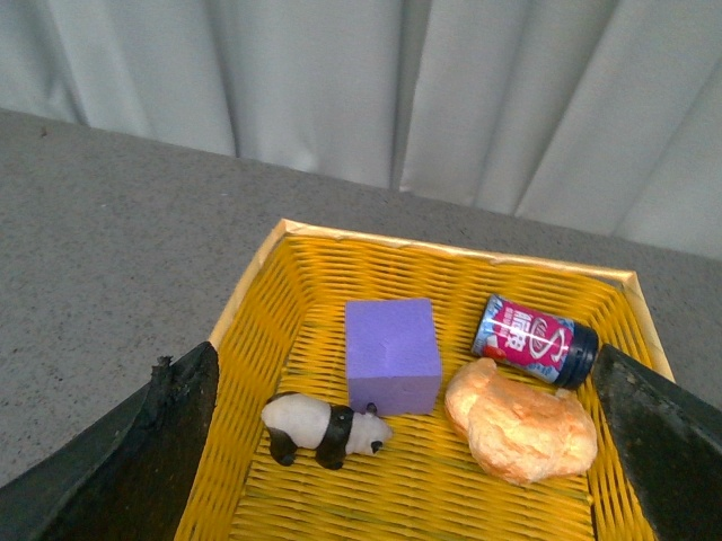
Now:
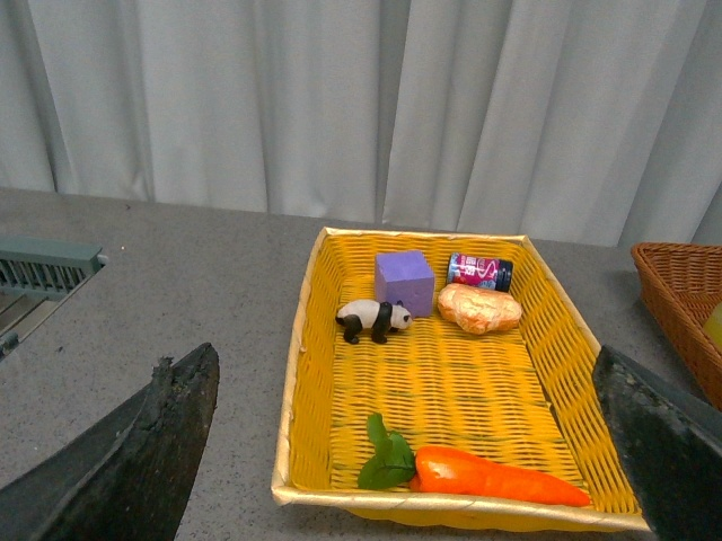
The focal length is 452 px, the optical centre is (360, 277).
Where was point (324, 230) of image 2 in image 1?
[281, 225]
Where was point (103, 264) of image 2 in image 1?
out of view
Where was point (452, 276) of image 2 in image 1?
[483, 345]
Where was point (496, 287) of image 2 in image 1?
[560, 380]
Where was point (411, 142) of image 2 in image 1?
[453, 70]
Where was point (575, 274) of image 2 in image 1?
[703, 328]
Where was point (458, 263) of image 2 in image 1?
[498, 319]
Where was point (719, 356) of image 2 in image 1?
out of view
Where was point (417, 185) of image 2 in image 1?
[459, 142]
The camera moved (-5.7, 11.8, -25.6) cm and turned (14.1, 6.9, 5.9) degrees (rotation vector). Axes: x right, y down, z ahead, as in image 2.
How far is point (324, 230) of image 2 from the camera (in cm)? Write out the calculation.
In image 1: (281, 225)
Lens distortion: small
Corrected for the turn = (281, 225) rotated by (-14.1, -6.9, -5.9) degrees = (223, 348)
Disparity in y = 348 - 230 = 118 px
Pixels from centre = 348 - 277 = 71 px
Depth = (focal length × move down - pixels from centre × move ahead) / disparity = (452 × 11.8 - 71 × (-25.6)) / 118 = (5333.6 - (-1817.6)) / 118 = 7151.2 / 118 = 60.6 cm
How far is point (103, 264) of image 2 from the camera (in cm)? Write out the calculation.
In image 1: out of view, so can't triangulate
Estimated depth ≈ 63.8 cm
